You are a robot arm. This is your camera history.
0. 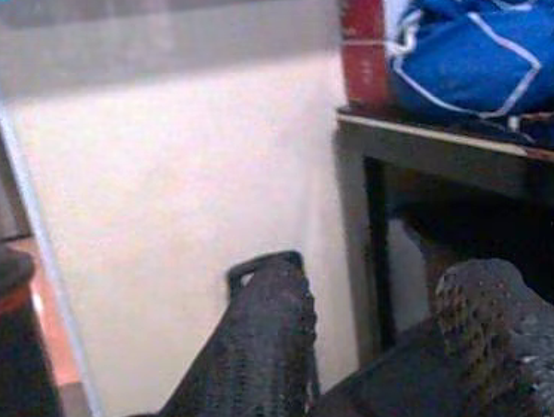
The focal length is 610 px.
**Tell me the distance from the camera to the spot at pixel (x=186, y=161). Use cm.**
96.7

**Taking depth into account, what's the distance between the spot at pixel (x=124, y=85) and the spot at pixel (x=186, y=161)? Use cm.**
14.4

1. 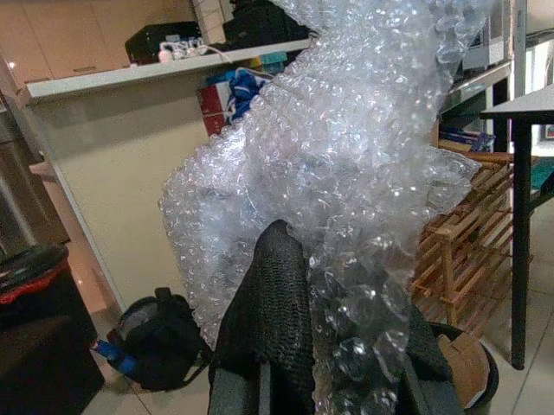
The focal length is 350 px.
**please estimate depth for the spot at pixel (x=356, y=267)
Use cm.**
7.0

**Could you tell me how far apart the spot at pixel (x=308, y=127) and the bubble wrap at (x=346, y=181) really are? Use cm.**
2.3

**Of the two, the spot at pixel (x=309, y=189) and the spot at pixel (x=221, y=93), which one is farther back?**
spot at pixel (x=221, y=93)

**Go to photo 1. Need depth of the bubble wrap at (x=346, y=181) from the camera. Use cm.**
8.1

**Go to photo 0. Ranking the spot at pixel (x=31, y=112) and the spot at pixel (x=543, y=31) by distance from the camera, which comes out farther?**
spot at pixel (x=31, y=112)

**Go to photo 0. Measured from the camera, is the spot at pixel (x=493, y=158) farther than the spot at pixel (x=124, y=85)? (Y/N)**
N.

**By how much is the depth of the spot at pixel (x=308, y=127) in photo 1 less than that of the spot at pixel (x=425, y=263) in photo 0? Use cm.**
102.2

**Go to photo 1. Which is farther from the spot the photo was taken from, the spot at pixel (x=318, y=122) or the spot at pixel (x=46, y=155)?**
spot at pixel (x=46, y=155)

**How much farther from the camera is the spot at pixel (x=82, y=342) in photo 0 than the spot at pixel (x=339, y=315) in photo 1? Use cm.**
89.8

